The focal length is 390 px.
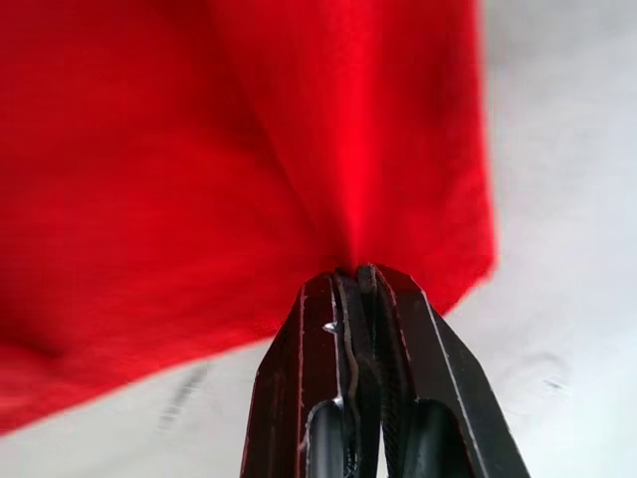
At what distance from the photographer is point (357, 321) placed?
0.240 feet

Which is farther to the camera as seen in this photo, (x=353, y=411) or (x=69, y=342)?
(x=69, y=342)

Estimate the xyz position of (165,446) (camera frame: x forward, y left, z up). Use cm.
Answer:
(11.2, 4.5, -6.1)

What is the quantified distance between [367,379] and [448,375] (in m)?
0.01

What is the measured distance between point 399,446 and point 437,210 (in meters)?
0.06

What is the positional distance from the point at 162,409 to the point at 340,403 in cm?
7.3

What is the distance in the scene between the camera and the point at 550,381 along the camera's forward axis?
0.15m

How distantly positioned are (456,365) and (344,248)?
0.132 feet

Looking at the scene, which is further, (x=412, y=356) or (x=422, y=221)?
(x=422, y=221)

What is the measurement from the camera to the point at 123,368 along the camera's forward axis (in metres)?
0.10

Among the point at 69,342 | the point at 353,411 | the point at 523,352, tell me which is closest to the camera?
the point at 353,411

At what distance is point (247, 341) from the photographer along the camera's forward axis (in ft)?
0.33

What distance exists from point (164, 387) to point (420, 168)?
9.0cm

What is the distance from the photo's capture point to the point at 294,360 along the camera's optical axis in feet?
0.20

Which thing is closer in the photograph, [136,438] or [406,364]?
[406,364]

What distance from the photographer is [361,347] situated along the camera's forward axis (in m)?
0.07

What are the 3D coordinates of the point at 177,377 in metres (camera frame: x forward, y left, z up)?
(0.106, 0.038, -0.039)

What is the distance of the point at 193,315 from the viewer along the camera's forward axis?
9.9cm

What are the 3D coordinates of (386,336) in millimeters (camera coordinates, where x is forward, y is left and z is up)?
(70, -12, -18)

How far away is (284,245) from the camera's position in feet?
0.31

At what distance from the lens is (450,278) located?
4.40 inches

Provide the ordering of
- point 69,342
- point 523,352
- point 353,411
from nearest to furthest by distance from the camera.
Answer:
1. point 353,411
2. point 69,342
3. point 523,352
